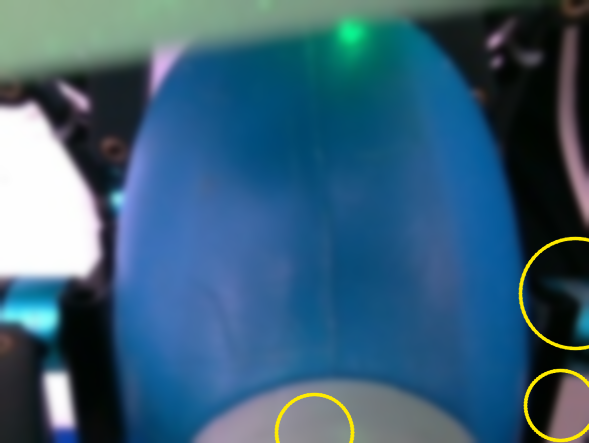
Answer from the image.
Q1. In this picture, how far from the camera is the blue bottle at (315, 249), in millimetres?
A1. 63 mm

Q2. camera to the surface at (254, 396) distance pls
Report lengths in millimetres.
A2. 60 mm

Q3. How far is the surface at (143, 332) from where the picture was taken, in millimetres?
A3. 64 mm

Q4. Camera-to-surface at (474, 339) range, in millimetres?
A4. 65 mm

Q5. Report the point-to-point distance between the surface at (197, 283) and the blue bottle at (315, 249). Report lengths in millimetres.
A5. 15 mm

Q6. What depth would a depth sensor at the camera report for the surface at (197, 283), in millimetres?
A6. 63 mm

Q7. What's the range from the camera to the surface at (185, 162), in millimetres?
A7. 66 mm

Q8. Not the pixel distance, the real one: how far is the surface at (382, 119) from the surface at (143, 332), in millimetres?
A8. 41 mm

